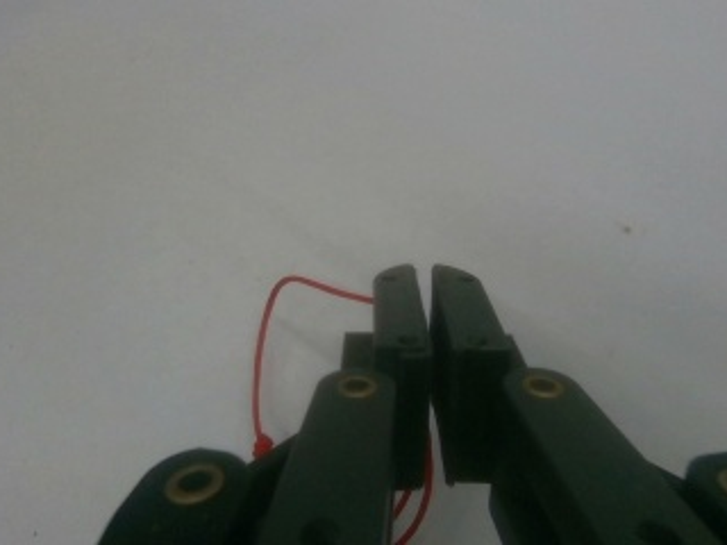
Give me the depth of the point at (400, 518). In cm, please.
11.4 cm
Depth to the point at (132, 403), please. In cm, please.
13.4 cm
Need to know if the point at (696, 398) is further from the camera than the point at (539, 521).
Yes
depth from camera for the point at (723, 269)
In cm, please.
14.5 cm
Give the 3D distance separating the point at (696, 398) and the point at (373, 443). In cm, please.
10.8 cm
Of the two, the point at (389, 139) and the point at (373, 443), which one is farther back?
The point at (389, 139)
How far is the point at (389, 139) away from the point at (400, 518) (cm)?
12.7 cm
